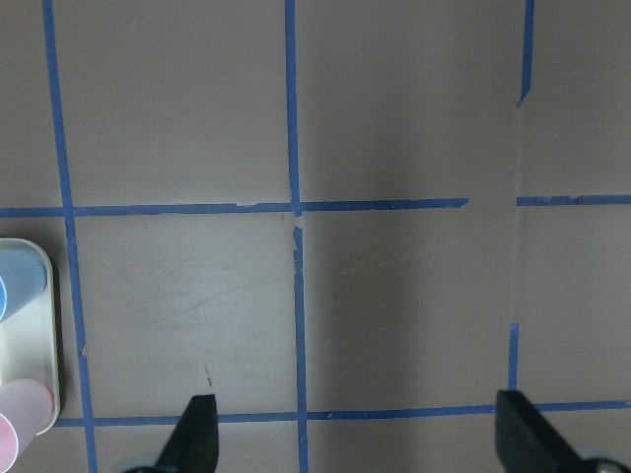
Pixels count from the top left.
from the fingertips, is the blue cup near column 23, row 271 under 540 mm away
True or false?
true
